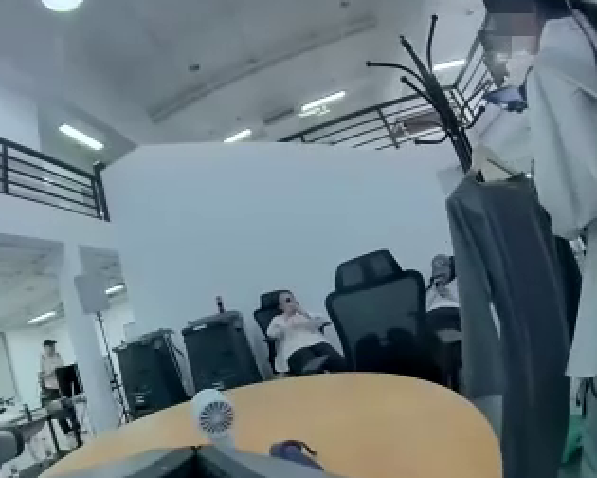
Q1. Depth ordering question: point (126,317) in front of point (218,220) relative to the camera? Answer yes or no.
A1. No

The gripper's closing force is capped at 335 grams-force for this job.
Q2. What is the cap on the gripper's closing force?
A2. The closing force is capped at 335 grams-force.

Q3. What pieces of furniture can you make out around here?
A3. Table, office chairs, coat stand

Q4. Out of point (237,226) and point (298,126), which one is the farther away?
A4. Point (298,126)

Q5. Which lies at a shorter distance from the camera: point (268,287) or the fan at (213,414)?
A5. The fan at (213,414)

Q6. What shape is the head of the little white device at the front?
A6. Round

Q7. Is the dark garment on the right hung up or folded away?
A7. Hung up on a hanger

